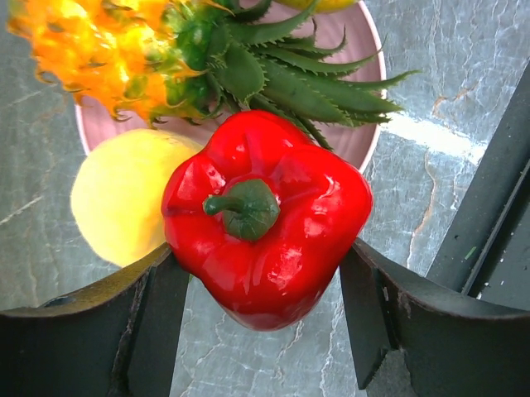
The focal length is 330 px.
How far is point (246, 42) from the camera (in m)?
0.150
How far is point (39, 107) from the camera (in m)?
0.252
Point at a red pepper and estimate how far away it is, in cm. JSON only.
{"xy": [266, 210], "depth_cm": 10.9}
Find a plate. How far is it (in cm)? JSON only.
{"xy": [354, 144], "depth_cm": 20.4}
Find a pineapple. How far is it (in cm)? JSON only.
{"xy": [188, 59], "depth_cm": 15.4}
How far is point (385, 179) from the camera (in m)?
0.218
